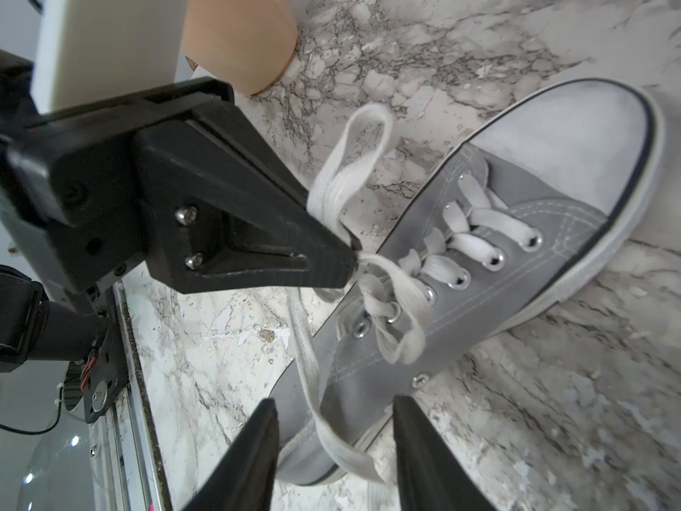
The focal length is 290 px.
What's the camera's distance to the shoe at 492,274 in centimeters?
12.5
Quick one: depth of pixel 392,81 in centimeters?
24.6
Tell me how far it is between the shoe at 492,274 and pixel 198,382. Answer in centimeters.
25.9
Of pixel 525,163 and pixel 198,382, which has the smaller depth?
pixel 525,163
How far off is pixel 201,142 from whoever took this picture in centimeters?
9.0
What's the distance from my viewpoint to pixel 478,229 in centimeters?
13.1
